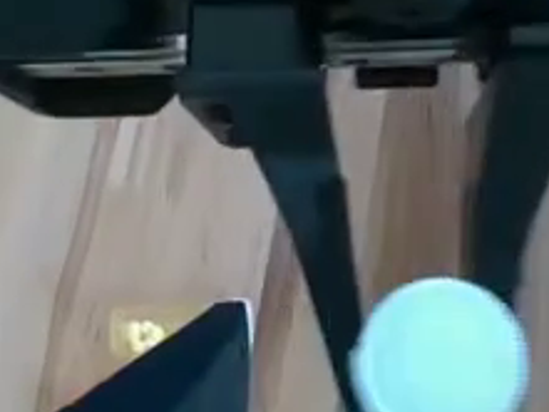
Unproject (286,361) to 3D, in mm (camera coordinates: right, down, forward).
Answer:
(7, 72, 376)

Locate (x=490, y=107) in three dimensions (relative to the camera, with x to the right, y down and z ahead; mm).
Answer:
(43, -19, 157)

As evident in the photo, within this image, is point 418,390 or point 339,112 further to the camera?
point 339,112

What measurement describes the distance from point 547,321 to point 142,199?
7.98 inches

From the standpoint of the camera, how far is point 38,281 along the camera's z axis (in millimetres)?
399

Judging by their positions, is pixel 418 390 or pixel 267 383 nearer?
pixel 418 390

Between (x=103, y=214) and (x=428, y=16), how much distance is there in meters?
0.28

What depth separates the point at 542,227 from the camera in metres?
0.38

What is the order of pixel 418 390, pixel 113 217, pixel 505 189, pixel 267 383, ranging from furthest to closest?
pixel 113 217 > pixel 267 383 > pixel 505 189 > pixel 418 390

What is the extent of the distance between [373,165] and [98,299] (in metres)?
0.15

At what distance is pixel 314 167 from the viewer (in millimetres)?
157

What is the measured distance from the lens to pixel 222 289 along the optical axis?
1.272 ft

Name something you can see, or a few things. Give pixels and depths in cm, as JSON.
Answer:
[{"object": "white cap", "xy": [435, 363], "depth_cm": 13.3}]

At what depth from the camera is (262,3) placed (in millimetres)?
151

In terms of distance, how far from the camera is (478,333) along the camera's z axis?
13.3 cm

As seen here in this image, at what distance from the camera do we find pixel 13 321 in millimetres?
396

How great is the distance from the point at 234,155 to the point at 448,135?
0.11 meters

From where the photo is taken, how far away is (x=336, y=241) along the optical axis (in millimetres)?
161
